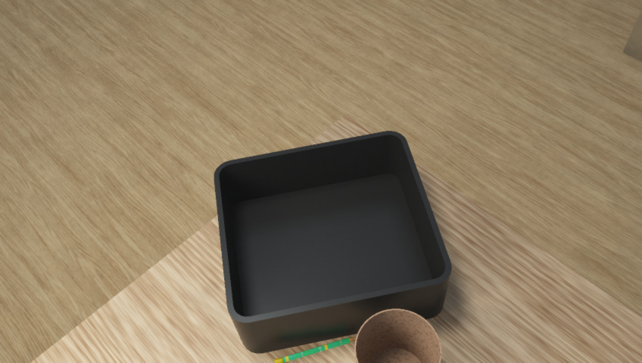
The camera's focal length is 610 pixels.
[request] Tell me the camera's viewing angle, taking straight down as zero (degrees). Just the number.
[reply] 37
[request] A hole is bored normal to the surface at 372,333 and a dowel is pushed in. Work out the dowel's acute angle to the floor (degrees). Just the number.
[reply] 5
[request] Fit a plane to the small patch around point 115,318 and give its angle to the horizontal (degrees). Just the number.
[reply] 0
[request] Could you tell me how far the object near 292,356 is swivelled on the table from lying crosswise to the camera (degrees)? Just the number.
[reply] 16
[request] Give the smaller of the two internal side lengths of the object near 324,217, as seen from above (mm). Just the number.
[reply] 241
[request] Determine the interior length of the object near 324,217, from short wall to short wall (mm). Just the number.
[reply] 269
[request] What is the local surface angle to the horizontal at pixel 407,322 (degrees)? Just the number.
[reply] 86
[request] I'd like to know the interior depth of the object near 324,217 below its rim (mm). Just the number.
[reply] 95
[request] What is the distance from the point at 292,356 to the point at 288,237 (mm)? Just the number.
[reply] 184
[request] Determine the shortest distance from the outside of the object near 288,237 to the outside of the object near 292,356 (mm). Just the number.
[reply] 4
